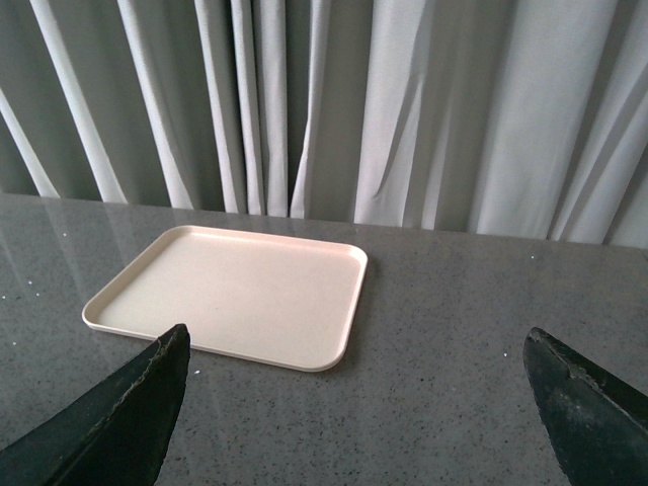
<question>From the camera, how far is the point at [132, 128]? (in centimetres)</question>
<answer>67.2 cm.</answer>
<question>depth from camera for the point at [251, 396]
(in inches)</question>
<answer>14.8 in.</answer>
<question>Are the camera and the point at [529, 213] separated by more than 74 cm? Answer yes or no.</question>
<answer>No.</answer>
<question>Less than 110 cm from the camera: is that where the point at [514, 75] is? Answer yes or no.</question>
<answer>Yes.</answer>
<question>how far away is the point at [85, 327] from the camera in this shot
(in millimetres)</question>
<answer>456 mm.</answer>
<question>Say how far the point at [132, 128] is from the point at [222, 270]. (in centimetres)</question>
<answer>32.2 cm.</answer>
